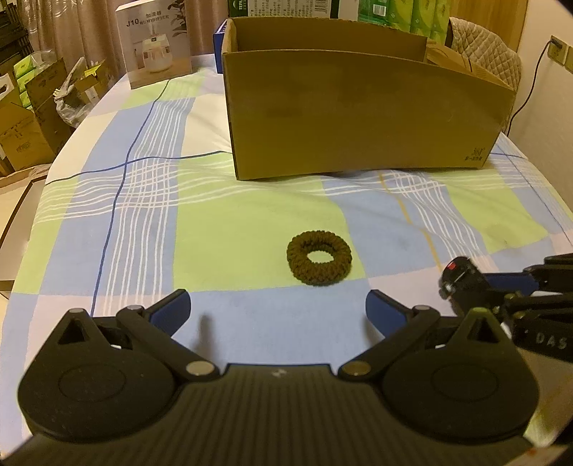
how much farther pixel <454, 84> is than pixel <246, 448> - 5.9 in
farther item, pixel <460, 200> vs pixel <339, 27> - pixel <339, 27>
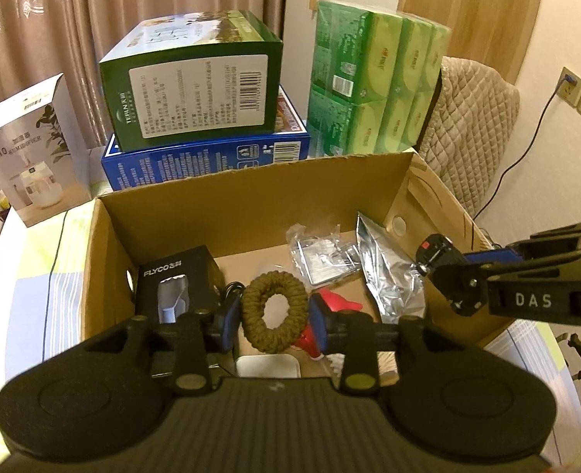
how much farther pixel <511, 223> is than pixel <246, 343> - 18.1 in
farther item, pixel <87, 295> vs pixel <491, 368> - pixel <87, 295>
